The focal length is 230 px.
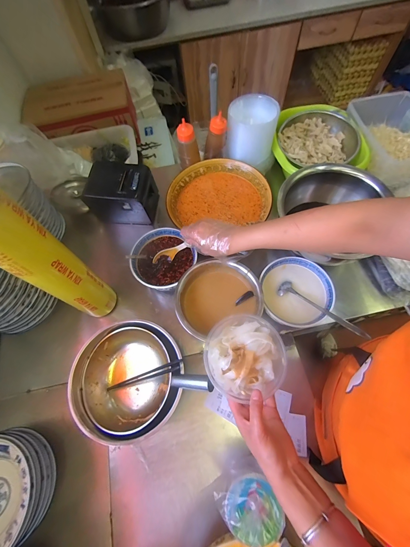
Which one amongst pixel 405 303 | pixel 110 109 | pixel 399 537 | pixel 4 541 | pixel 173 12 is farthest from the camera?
pixel 173 12

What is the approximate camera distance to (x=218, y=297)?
613 millimetres

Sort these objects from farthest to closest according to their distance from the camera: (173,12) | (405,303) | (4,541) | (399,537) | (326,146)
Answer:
(173,12) → (326,146) → (405,303) → (4,541) → (399,537)

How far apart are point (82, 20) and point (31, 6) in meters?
0.251

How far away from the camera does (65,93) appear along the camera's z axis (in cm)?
97.0

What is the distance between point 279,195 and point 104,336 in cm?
59.4

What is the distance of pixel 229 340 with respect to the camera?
421 mm

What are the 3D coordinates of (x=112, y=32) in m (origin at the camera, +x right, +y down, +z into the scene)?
(-0.510, -1.323, 1.288)

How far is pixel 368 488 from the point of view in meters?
0.217

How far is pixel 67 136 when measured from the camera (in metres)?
0.982

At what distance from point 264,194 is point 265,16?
5.077 ft

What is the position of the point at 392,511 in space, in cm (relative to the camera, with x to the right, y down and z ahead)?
(15.2, 19.4, 19.1)

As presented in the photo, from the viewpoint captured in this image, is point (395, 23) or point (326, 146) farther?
point (395, 23)

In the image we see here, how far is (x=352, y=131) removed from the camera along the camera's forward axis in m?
0.748

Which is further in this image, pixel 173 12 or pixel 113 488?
pixel 173 12

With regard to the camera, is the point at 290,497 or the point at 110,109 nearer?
the point at 290,497

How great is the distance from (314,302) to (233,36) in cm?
167.4

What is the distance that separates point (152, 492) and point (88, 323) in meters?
0.434

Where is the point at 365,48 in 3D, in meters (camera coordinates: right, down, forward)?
(1.105, -1.545, 1.614)

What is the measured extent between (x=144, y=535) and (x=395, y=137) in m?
1.285

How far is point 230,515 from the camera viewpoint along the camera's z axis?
376 millimetres

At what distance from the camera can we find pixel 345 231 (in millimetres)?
365

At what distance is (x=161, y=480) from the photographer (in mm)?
514
